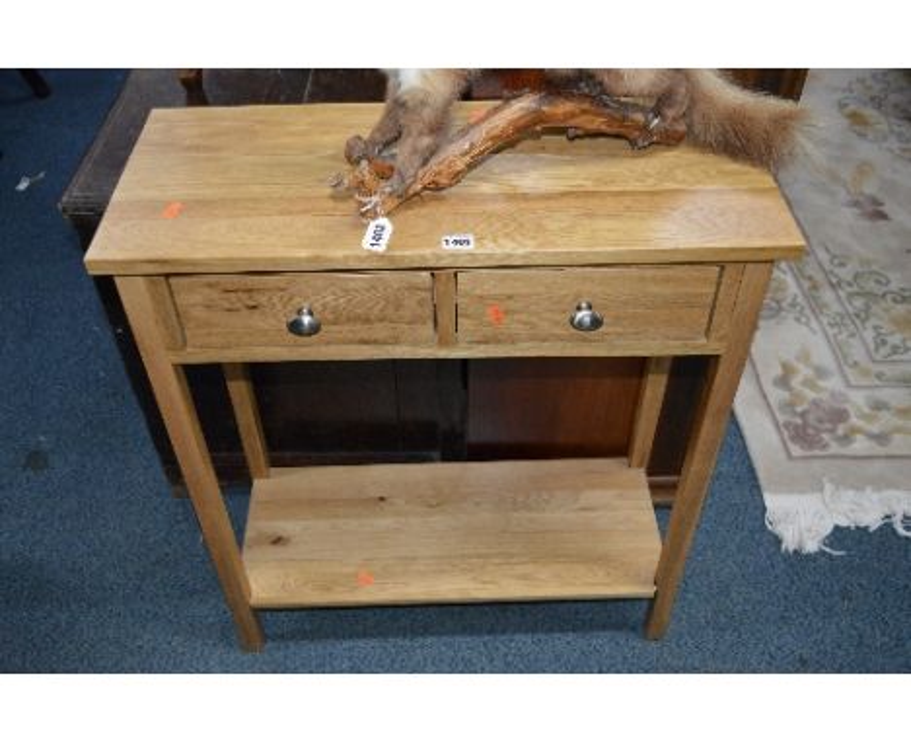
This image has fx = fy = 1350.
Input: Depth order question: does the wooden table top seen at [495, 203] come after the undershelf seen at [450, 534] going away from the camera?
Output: no
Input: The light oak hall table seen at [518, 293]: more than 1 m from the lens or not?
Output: yes
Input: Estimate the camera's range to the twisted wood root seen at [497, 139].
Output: The camera is 1.61 m from the twisted wood root seen at [497, 139].
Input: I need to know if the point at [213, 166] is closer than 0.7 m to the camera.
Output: no
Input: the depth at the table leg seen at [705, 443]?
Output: 1.77 m or so.
